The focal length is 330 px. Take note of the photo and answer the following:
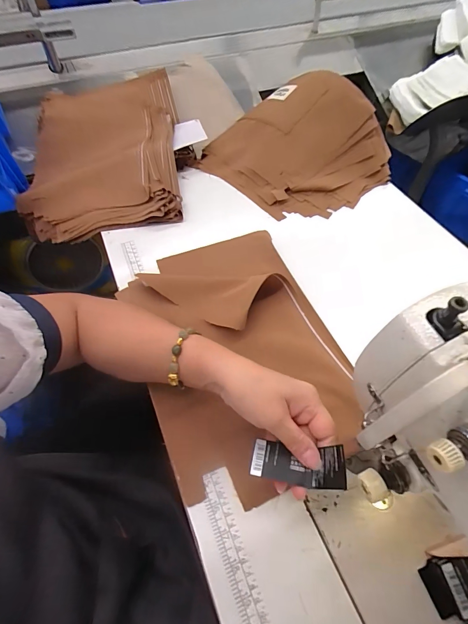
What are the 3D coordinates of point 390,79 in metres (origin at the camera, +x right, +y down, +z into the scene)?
(0.497, -0.741, 1.045)

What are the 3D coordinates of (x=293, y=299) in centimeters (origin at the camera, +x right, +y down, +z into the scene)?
(8.3, -1.8, 46.1)

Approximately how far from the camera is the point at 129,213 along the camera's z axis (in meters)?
0.555

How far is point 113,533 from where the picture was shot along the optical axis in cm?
42.3

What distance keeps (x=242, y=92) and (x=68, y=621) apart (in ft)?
3.429

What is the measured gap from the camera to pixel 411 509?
328 millimetres

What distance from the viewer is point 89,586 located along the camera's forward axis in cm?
37.3

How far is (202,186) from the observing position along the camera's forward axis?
62.1cm

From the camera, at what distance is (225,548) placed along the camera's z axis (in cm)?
30.9

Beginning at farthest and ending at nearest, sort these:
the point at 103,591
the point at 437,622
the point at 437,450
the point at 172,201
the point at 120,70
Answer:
1. the point at 120,70
2. the point at 172,201
3. the point at 103,591
4. the point at 437,622
5. the point at 437,450

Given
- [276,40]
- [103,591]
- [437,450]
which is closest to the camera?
[437,450]

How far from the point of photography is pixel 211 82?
0.819 m

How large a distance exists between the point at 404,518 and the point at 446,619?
7.4 centimetres

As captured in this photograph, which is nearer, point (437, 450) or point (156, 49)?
point (437, 450)

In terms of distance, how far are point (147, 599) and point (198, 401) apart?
0.884 ft

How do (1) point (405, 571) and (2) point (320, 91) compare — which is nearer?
(1) point (405, 571)

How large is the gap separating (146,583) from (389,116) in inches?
45.74

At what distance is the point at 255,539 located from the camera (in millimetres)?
313

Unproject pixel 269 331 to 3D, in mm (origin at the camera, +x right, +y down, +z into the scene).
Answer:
(47, 26, 432)

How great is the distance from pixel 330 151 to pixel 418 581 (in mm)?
626

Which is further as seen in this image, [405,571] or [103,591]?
[103,591]

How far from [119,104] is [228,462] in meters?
0.786

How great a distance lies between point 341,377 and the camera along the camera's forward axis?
1.290ft
